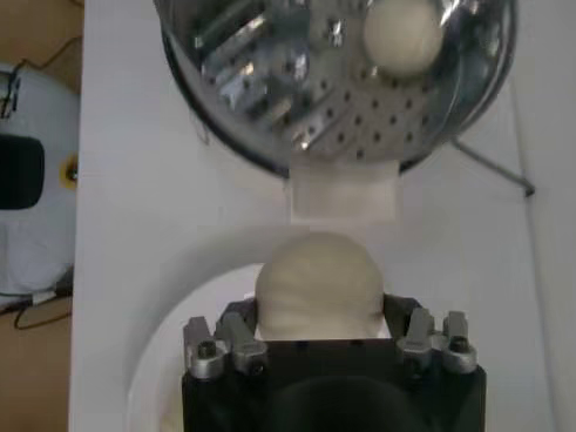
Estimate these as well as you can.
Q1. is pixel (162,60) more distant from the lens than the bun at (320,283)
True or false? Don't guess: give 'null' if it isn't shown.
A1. true

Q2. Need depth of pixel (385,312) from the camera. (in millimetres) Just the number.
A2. 228

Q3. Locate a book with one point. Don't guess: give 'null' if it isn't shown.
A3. null

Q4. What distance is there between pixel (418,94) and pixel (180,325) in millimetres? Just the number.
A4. 346

